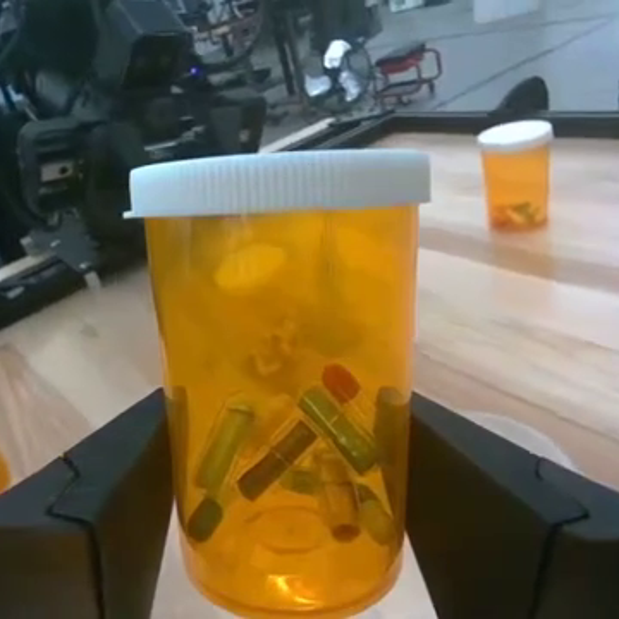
Input: how long is the white cap at pixel (308, 179)
Output: I'd say 0.042 m.
Input: What's the distance to the white cap at pixel (308, 179) from the camera position?
Output: About 0.072 m from the camera.
